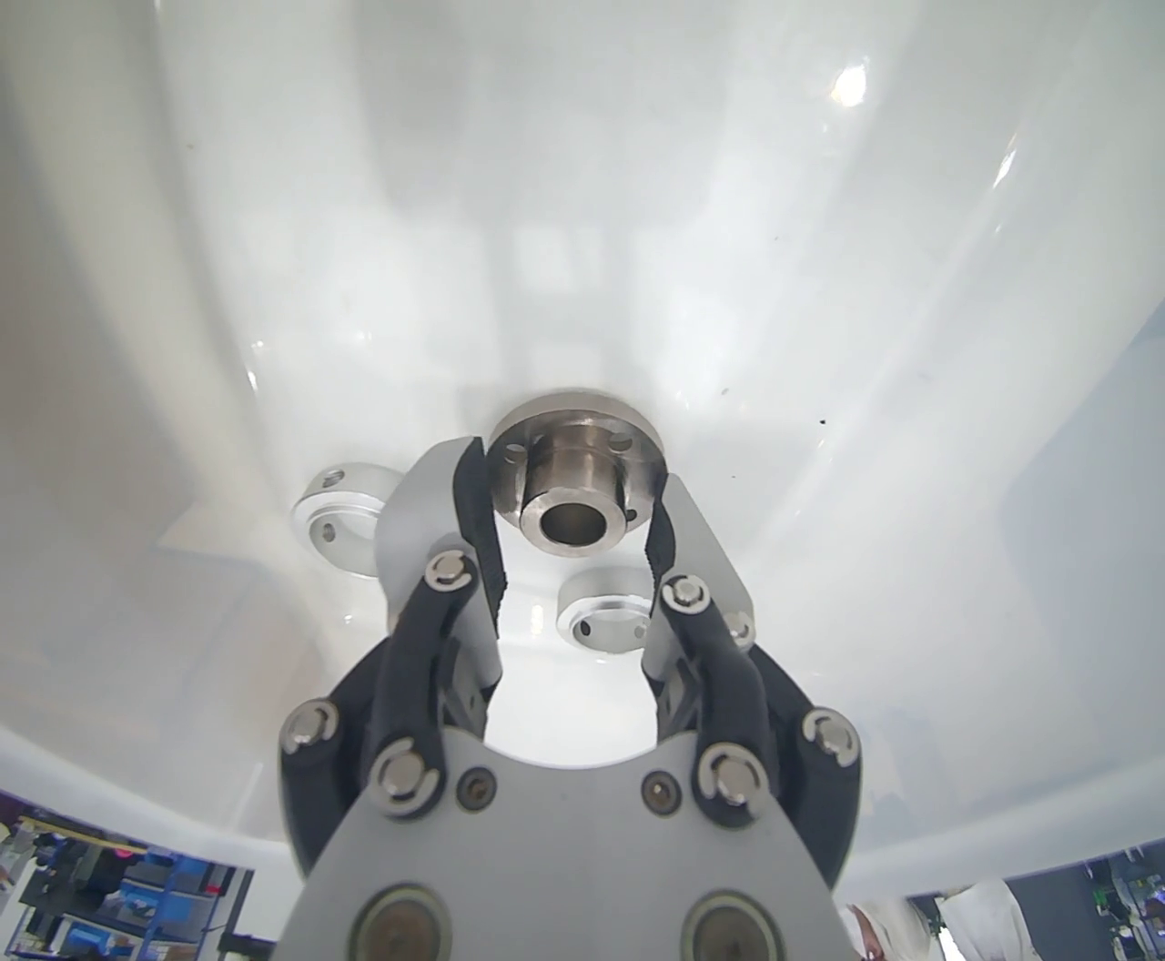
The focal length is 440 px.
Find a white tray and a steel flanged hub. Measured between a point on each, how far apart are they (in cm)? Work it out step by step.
White tray: pixel (819, 273), depth ≈ 9.7 cm
Steel flanged hub: pixel (573, 492), depth ≈ 11.9 cm
Difference across the image ≈ 7.5 cm
Depth difference = 11.9 − 9.7 = 2.2 cm
Straight-line distance = √(difference across the image² + depth difference²) = √(7.5² + 2.2²) = 7.8 cm
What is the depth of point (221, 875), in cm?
364.7
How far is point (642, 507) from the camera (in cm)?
13.5
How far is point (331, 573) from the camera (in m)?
0.189
